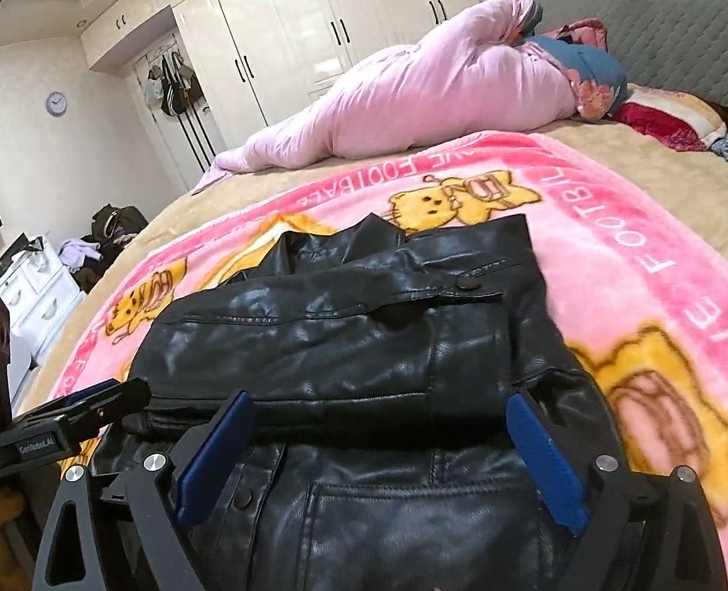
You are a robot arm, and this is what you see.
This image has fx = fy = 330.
**Estimate the depth separation of point (261, 371) relative to point (327, 554). (Unit: mm)**
about 104mm

**Which is the far one, point (608, 83) or point (217, 101)?**
point (217, 101)

**What's the camera's distance to the blue flowered pillow (mm)?**
about 583mm

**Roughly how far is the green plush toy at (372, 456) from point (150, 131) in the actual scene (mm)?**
The camera can't see the green plush toy from here.

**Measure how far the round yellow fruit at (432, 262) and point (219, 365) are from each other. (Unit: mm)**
I can't find the round yellow fruit in this picture.

